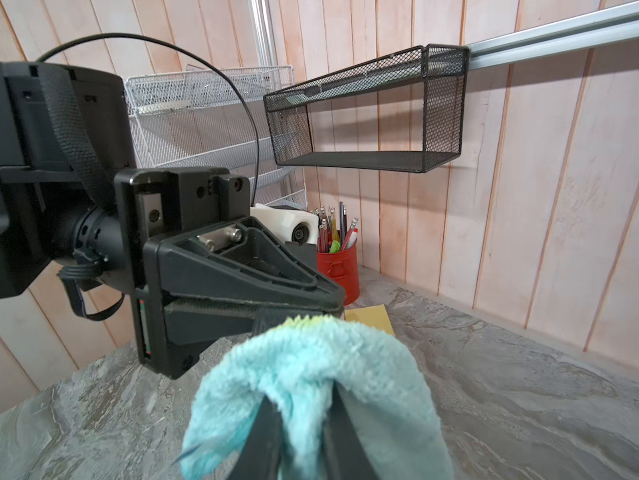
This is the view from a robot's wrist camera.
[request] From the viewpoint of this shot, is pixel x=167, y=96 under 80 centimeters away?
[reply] Yep
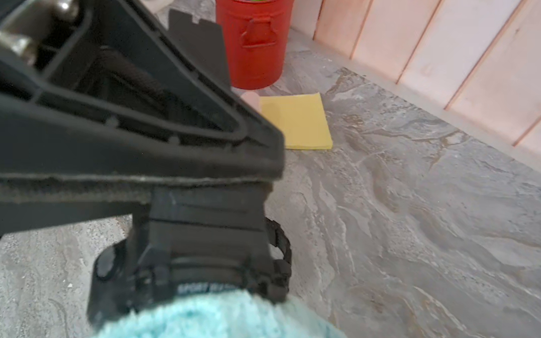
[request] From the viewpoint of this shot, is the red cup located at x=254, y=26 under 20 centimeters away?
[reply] Nope
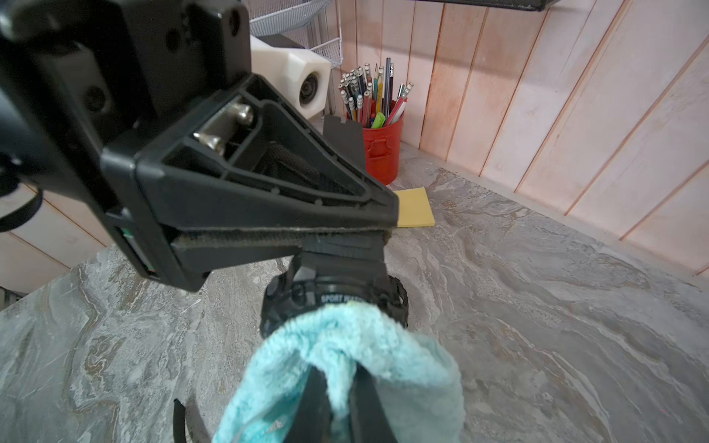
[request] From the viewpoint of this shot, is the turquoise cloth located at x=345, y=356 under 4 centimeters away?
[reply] Nope
